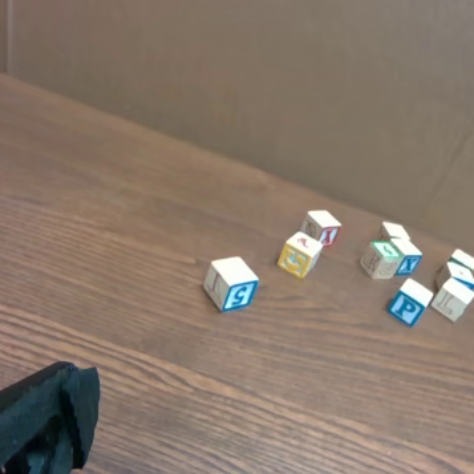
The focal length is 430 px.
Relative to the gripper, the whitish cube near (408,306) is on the right.
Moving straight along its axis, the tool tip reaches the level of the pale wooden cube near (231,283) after 21.9 centimeters.
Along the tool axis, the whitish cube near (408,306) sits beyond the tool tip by 27.9 centimeters.
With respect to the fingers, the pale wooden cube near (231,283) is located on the left.
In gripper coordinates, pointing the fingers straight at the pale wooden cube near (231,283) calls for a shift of 5.0 centimeters left and 11.1 centimeters down.
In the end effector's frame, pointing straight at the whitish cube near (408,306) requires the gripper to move down.
